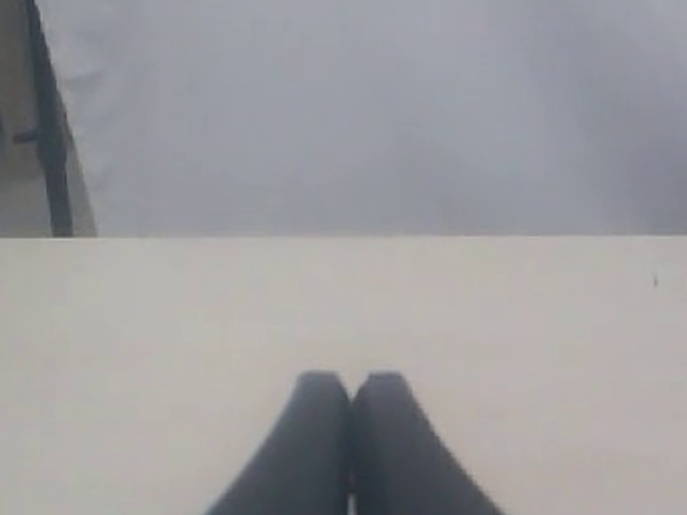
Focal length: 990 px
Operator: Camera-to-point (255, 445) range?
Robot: 49 centimetres.
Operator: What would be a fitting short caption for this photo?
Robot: Gripper over a bare tabletop
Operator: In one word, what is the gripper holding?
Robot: Nothing
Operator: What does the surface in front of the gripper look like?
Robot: It is a plain, cream-coloured flat surface with a straight far edge.
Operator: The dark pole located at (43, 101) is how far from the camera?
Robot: 97 centimetres.
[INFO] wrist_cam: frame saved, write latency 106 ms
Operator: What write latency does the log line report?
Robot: 106 ms
